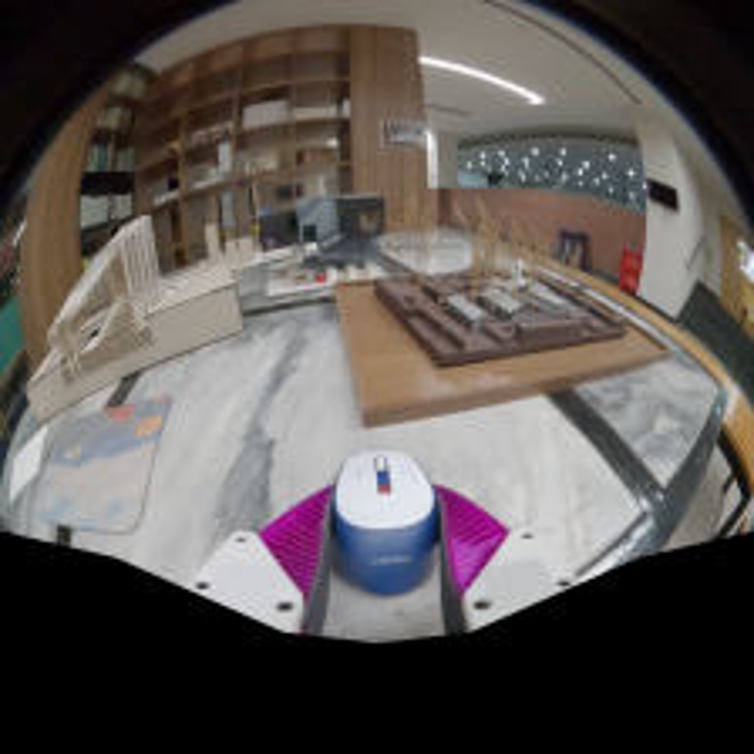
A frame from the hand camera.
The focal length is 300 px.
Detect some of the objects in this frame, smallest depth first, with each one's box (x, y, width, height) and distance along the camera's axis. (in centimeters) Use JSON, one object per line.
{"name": "wooden board", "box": [337, 283, 329, 144], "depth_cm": 31.2}
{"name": "brown architectural model", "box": [374, 202, 252, 165], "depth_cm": 38.9}
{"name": "black computer monitor", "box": [340, 195, 44, 44], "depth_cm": 57.5}
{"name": "black computer monitor", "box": [259, 212, 37, 40], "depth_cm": 63.6}

